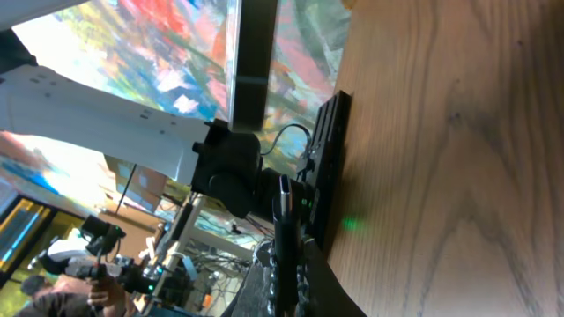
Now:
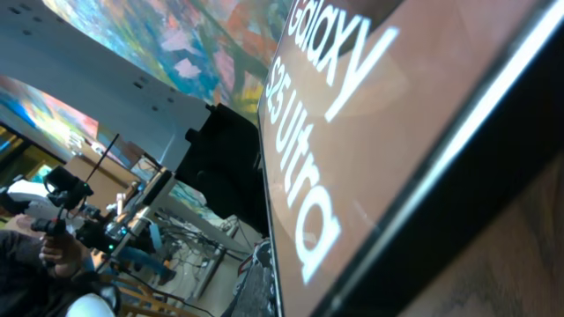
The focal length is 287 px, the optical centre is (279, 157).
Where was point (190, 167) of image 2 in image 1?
[203, 176]
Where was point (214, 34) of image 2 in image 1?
[203, 66]
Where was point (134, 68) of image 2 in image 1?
[138, 104]
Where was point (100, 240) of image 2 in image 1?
[140, 283]
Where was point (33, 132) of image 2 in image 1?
[57, 199]
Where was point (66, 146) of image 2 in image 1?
[90, 205]
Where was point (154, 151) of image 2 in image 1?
[169, 170]
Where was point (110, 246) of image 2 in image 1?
[150, 287]
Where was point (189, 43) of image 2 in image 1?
[182, 80]
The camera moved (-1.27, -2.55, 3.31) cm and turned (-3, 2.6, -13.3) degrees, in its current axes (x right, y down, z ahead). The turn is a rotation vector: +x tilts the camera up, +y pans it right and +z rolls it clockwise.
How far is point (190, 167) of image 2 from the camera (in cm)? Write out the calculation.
Match in image 1: (203, 176)
Lens distortion: small
With the camera's turn undone = (203, 176) rotated by (3, -2.6, 13.3) degrees = (188, 142)
Shift in y = 142 − 167 = -25 px
Pixels from centre = 142 − 157 = -15 px
Depth = (focal length × move down − pixels from centre × move ahead) / shift = (287 × (-2.55) − (-15) × 3.31) / (-25) = (-731.85 − (-49.65)) / (-25) = -682.2 / (-25) = 27.3 cm
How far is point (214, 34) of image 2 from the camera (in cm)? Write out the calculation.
Match in image 1: (203, 66)
Lens distortion: small
With the camera's turn undone = (203, 66) rotated by (3, -2.6, 13.3) degrees = (213, 31)
Shift in y = 31 − 34 = -3 px, too small to triangulate
Estimated depth ≈ 98.7 cm
